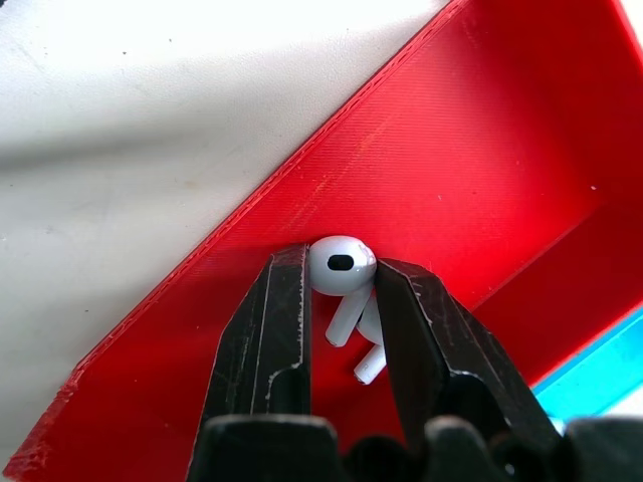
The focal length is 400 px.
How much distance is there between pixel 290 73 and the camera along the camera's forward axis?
0.089 m

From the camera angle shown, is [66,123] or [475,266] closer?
[66,123]

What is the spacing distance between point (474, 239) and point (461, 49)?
47 mm

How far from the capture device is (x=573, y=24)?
7.2cm

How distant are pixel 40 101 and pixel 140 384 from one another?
0.238ft

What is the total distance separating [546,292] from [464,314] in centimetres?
4.4

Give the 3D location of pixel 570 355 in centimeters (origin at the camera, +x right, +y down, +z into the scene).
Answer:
(5.6, 2.6, 8.6)

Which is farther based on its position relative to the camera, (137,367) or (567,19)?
(137,367)

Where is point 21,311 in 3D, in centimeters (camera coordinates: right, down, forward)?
(-7.5, 1.8, 10.0)

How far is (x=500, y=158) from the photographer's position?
97 millimetres

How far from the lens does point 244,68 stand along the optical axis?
87 millimetres

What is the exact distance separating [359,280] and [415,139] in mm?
36

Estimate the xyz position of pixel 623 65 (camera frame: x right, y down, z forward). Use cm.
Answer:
(5.5, -3.1, 7.1)

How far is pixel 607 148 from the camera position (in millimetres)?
90

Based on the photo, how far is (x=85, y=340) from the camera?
0.103 meters

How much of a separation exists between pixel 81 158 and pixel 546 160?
11.1 centimetres

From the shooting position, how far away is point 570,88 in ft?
0.280

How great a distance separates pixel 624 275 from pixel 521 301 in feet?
0.076

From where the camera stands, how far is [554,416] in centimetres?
13.2

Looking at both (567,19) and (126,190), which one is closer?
(567,19)

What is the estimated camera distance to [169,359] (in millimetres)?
104
